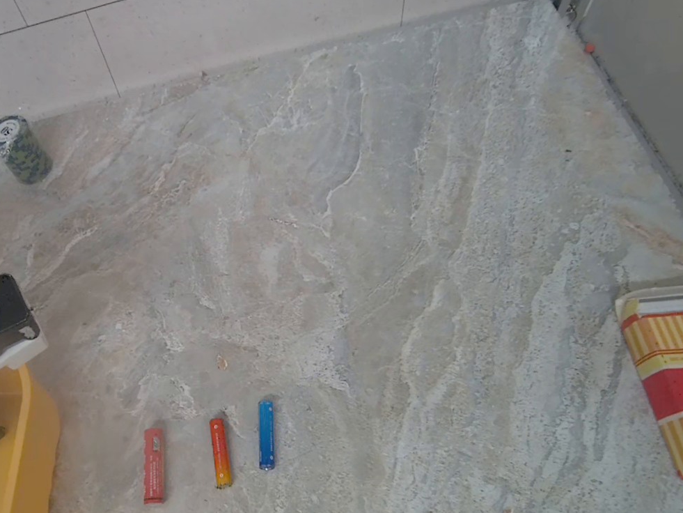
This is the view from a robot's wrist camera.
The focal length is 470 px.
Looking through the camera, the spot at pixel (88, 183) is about 17.0 in away.
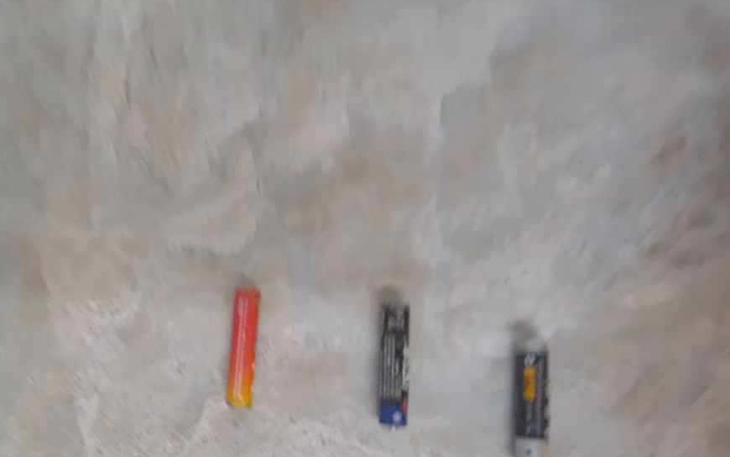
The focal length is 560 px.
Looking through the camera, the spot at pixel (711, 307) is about 9.4 in away.
